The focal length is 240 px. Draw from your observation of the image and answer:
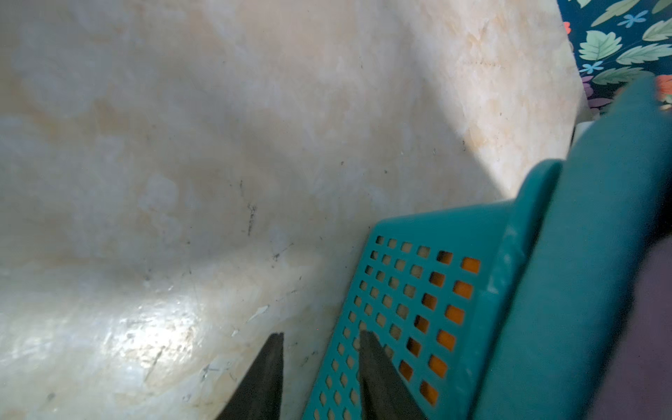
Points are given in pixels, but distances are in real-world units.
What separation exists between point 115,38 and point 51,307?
10.4 centimetres

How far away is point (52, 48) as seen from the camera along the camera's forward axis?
0.283 ft

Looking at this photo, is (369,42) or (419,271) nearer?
(419,271)

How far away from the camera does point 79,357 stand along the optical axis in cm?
9.9

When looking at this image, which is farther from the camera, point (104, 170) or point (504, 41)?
point (504, 41)

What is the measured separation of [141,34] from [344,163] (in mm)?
118

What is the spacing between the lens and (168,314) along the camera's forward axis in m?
0.115

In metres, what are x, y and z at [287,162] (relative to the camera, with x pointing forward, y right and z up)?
(0.141, -0.024, 0.027)

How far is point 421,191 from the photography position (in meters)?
0.213

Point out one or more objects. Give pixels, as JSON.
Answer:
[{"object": "basket", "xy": [436, 225]}]

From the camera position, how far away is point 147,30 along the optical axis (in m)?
0.100

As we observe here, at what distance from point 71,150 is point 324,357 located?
0.572 ft

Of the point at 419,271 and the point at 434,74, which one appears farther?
the point at 434,74

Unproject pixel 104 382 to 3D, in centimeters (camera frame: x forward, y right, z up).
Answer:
(10.4, -9.9, -7.2)

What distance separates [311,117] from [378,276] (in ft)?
0.340

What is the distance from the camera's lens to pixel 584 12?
37.5cm

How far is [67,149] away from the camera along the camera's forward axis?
0.091 metres

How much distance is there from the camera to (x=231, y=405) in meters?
0.062
